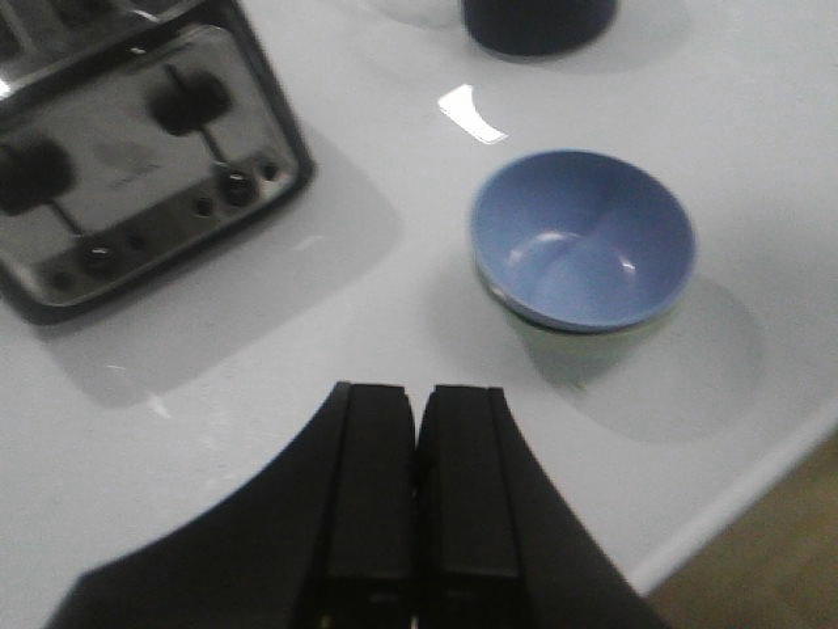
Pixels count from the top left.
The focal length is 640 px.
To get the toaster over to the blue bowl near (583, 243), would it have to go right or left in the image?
right
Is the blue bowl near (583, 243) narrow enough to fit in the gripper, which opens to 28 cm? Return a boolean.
true
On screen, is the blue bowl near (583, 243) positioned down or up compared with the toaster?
down
